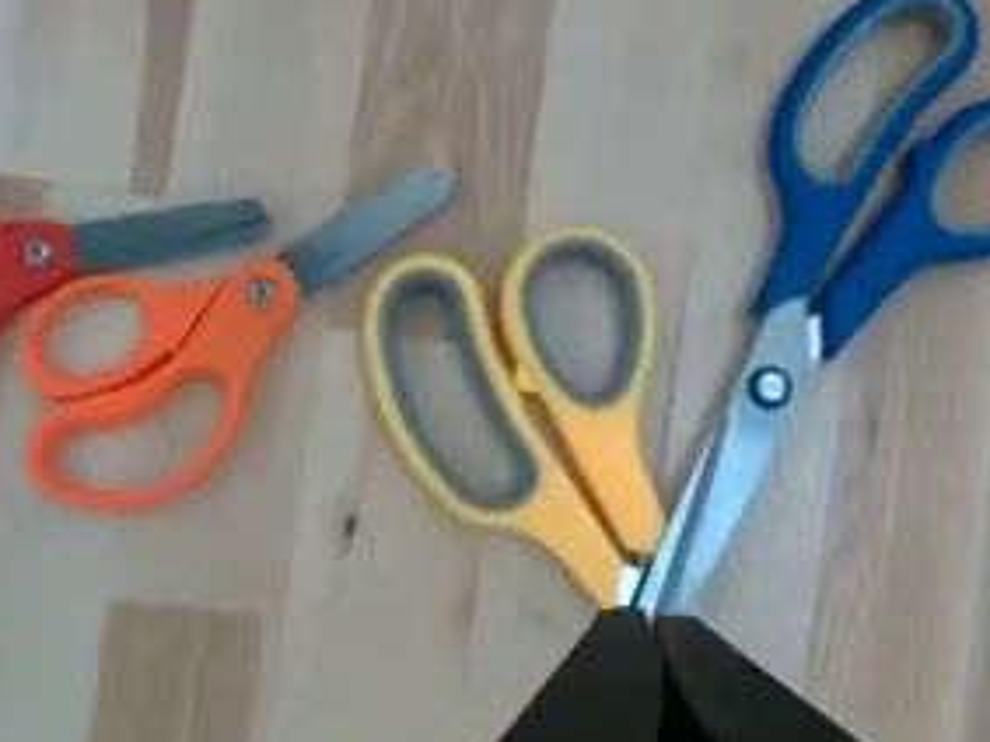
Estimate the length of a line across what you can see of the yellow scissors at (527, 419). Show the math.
Physical size ≈ 6.3 cm
Edge pixels: (387, 426), (639, 414)
Size in the image = √((639 − 387)² + (426 − 414)²) = 252 px
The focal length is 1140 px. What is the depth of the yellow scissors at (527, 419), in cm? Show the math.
Distance from the camera = focal length × physical size / size in the image = 1140 × 6.3 / 252 = 28.5 cm
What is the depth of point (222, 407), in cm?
27.9
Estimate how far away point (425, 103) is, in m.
0.29
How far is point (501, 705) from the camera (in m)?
0.29
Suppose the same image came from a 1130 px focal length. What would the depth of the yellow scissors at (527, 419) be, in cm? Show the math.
Distance from the camera = focal length × physical size / size in the image = 1130 × 6.3 / 252 = 28.2 cm
